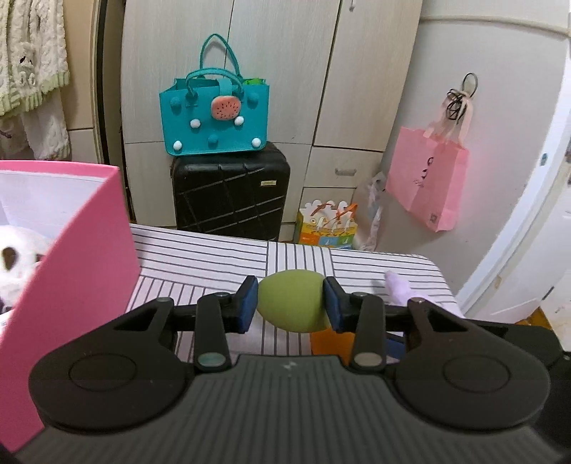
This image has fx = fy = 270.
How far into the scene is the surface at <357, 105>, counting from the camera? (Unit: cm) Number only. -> 92.9
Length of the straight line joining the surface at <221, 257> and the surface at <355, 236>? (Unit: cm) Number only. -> 100.1
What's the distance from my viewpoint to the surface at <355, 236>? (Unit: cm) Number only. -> 119.0
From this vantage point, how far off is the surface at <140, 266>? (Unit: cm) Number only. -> 23.0
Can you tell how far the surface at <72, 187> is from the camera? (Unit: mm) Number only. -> 165
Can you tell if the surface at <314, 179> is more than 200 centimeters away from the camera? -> no
